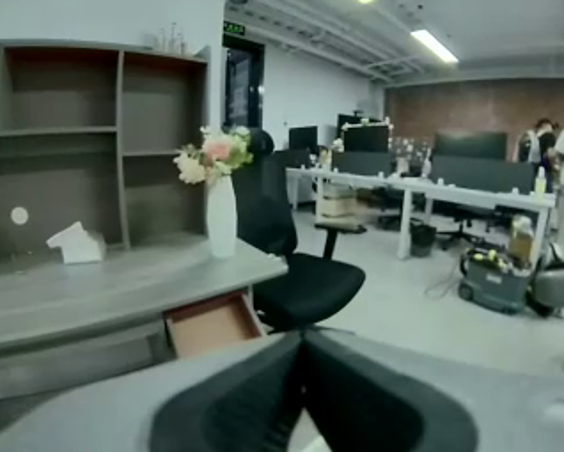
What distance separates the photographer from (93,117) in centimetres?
64.2

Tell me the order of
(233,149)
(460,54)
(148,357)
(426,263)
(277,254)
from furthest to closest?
1. (460,54)
2. (426,263)
3. (277,254)
4. (148,357)
5. (233,149)

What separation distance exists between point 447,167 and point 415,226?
0.71 meters

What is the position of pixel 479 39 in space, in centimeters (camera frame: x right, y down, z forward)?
(277.5, -256.9, 267.2)

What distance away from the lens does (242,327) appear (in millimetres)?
637

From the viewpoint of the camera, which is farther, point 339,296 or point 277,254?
point 277,254

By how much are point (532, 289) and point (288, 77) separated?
12.590ft

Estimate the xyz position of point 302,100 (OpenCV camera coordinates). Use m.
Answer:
(0.309, -1.945, 3.836)

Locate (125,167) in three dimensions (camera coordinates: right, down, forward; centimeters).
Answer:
(-48.2, -17.2, 74.1)

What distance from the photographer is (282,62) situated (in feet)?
11.49

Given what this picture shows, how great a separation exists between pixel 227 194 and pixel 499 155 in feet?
6.57

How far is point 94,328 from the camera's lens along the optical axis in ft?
1.40

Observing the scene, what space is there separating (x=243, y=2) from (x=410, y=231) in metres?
2.75

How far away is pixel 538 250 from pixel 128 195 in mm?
2394

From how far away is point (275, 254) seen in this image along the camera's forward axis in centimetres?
139.2

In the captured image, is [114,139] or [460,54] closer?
[114,139]

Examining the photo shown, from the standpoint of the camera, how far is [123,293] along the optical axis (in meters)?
0.49

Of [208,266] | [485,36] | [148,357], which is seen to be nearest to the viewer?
[208,266]

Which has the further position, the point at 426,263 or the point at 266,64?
the point at 266,64

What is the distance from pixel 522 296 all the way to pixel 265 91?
3.64 m

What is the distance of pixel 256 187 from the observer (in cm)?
132.5

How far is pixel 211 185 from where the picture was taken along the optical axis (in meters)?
0.64

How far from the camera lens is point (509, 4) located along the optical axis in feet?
5.61
